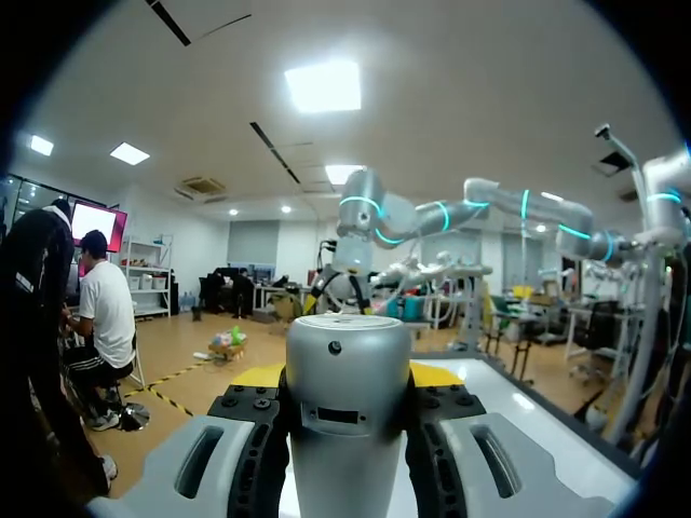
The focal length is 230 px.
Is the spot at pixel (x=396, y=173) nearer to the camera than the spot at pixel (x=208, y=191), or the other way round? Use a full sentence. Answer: Between the spot at pixel (x=208, y=191) and the spot at pixel (x=396, y=173), the one more in the foreground is the spot at pixel (x=396, y=173).
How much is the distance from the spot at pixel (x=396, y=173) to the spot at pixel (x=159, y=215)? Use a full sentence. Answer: As the crow flies, the spot at pixel (x=396, y=173) to the spot at pixel (x=159, y=215) is 4.71 m.
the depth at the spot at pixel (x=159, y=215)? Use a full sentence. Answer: Along the camera's viewing axis, the spot at pixel (x=159, y=215) is 3.44 m out.
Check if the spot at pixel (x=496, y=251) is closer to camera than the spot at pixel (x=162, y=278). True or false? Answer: False.
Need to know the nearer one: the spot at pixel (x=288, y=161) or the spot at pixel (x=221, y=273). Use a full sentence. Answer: Of the spot at pixel (x=288, y=161) and the spot at pixel (x=221, y=273), the one in front from the camera's view is the spot at pixel (x=288, y=161).
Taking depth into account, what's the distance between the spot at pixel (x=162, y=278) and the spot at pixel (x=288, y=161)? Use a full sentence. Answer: Taking depth into account, the spot at pixel (x=162, y=278) and the spot at pixel (x=288, y=161) are 3.45 m apart.
